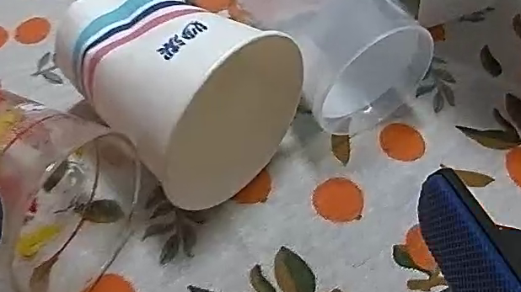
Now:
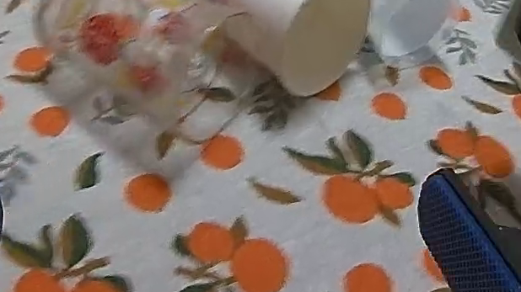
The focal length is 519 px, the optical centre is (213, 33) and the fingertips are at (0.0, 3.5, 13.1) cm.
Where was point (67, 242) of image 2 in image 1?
out of view
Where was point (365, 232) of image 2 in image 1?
out of view
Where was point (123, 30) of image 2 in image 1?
out of view
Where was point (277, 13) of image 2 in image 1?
[156, 114]
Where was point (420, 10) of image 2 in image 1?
[374, 53]
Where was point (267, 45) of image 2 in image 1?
[148, 153]
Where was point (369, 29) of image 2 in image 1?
[304, 89]
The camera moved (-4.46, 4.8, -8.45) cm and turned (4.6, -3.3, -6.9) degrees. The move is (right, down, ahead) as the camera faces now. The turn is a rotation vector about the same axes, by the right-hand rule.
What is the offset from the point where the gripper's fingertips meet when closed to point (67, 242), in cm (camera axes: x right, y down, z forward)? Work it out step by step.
In image 1: out of view, so can't triangulate
Estimated depth: about 20.1 cm
Right of the camera: about -6.2 cm
Down from the camera: about 8.9 cm
From the fingertips = (right, down, depth) - fingertips = (-6.2, 8.9, 20.1) - (0.0, 3.5, 13.1) = (-6.2, 5.4, 7.0) cm
Between the fingers? no
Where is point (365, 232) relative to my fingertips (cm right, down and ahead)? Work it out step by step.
In image 1: out of view, so can't triangulate
Estimated depth: about 20.9 cm
Right of the camera: about 6.7 cm
Down from the camera: about 8.8 cm
From the fingertips = (right, down, depth) - fingertips = (6.7, 8.8, 20.9) - (0.0, 3.5, 13.1) = (6.7, 5.3, 7.8) cm
Between the fingers? no
